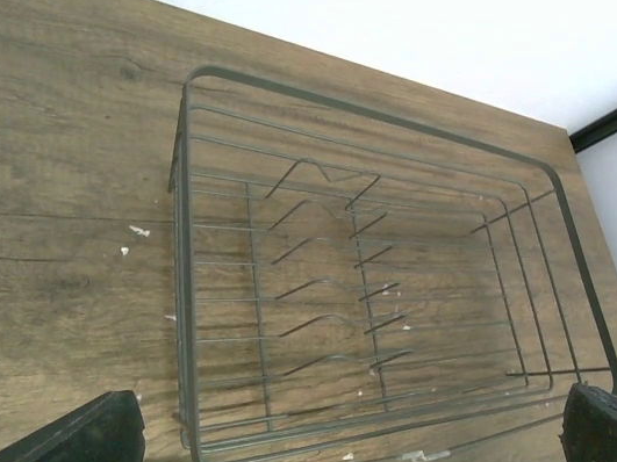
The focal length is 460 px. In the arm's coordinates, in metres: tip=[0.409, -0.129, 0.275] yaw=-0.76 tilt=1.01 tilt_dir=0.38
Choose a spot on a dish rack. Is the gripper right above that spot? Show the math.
Dish rack: at (387, 301)
Where the gripper would land: (132, 451)
Error right in the picture: about 0.211 m
Error up in the picture: about 0.139 m
Picture right, in the arm's axes = (cos(yaw), sin(yaw)) = (cos(-0.76), sin(-0.76)) = (0.725, -0.689)
Picture up, in the arm's axes = (-sin(yaw), cos(yaw)) = (0.689, 0.725)
Move = error right * picture right + error up * picture up = 0.211 * (0.725, -0.689) + 0.139 * (0.689, 0.725) = (0.249, -0.045) m
Goal = tip + move = (0.409, -0.129) + (0.249, -0.045) = (0.658, -0.174) m
Length of the move = sqrt(0.249^2 + (-0.045)^2) = 0.253 m
Lined up (within 0.02 m)? 0.253 >= 0.02, so no
